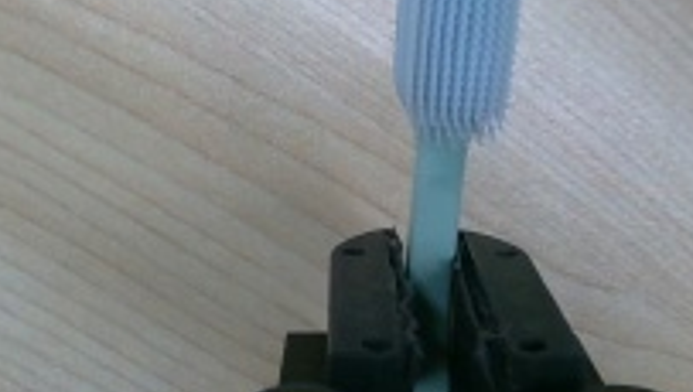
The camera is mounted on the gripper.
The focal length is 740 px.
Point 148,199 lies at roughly 15.8 centimetres from the camera.
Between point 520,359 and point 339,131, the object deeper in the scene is point 339,131.
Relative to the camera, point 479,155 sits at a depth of 15.5 centimetres.
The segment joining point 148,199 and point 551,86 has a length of 8.7 centimetres.
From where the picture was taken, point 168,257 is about 15.9 centimetres away.
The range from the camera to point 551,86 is 15.3 centimetres.
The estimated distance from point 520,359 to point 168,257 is 10.1 centimetres.
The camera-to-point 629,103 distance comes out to 15.3 centimetres.
